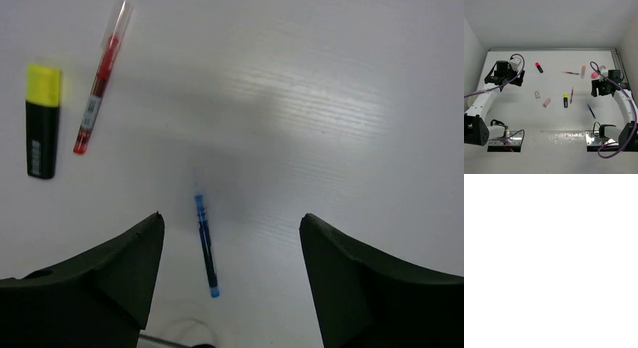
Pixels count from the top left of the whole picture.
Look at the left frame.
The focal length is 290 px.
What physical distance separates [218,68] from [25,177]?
0.220 metres

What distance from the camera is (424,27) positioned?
0.223m

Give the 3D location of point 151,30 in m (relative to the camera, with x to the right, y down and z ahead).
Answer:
(-0.073, -0.124, 0.240)

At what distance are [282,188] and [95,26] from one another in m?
0.216

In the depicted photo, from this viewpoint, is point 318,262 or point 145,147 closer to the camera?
point 318,262

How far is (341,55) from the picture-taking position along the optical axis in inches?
9.17

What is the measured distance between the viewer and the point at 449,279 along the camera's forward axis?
6.0 centimetres

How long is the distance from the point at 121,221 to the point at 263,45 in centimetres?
21.3

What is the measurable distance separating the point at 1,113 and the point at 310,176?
298 millimetres

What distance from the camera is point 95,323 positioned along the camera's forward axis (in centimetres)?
7.5

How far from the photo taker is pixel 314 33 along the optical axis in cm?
23.0

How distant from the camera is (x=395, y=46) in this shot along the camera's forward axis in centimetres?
22.8

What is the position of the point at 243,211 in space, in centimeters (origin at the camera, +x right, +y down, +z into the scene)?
(0.6, 3.2, 27.3)

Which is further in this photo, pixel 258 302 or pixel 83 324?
pixel 258 302

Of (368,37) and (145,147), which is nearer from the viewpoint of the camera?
(368,37)

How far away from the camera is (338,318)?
0.096 meters

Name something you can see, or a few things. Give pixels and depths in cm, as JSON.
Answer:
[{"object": "yellow highlighter", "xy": [42, 120], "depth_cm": 25.3}, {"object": "red pen", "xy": [98, 81], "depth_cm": 25.0}, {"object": "blue pen", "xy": [206, 243], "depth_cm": 28.1}]

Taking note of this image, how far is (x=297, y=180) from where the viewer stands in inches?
10.30
